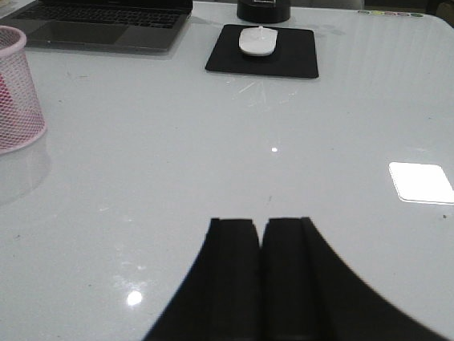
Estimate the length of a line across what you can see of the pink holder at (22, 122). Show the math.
Actual size ≈ 11.0 cm
Edges: (23, 32), (23, 146)
Size in the image = 146 - 32 = 114 px
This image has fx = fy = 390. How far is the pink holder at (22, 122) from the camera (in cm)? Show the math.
Depth = focal length × actual size / size in the image = 390 × 11.0 / 114 = 37.6 cm
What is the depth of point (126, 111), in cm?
46.2
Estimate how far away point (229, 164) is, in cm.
38.8
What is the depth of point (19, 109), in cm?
38.0
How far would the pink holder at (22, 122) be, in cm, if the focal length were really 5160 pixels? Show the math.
Depth = focal length × actual size / size in the image = 5160 × 11.0 / 114 = 497.9 cm
